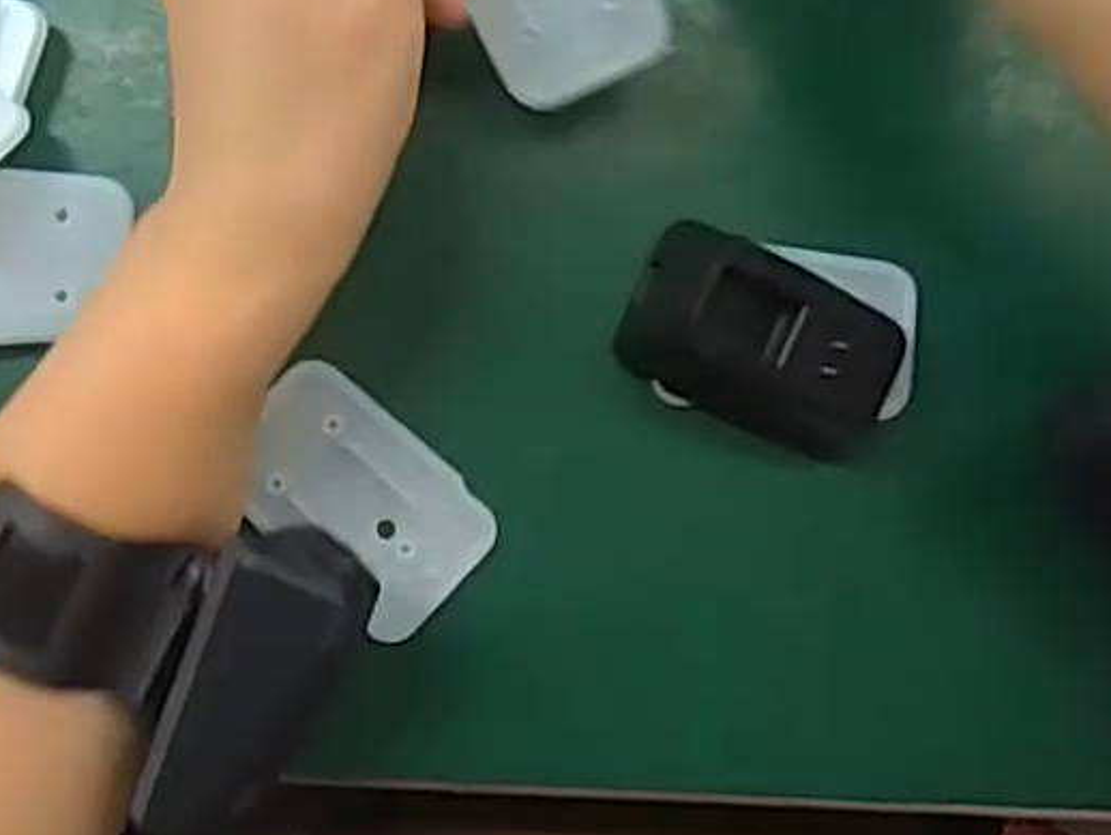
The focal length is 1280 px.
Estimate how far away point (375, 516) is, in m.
0.331
